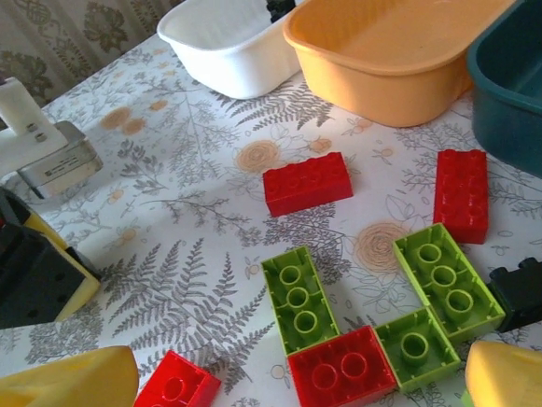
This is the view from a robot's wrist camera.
(1) If you edit the photo so the lime green brick at pixel (x=449, y=287) and the red lego at pixel (x=341, y=373) trade places, would the lime green brick at pixel (x=449, y=287) then be on the left or right of the red lego at pixel (x=341, y=373)?
Solution: left
(2) Numbering them 1 and 2 from the left in this photo, which gets number 1, the lime green brick at pixel (x=449, y=287) or the red lego at pixel (x=341, y=373)?
Solution: the red lego
(3) If you guide a person sharing the camera's view toward the orange container at pixel (x=397, y=72) by clock directions, with 12 straight ahead, is it closer to 9 o'clock or 3 o'clock?
Solution: 3 o'clock
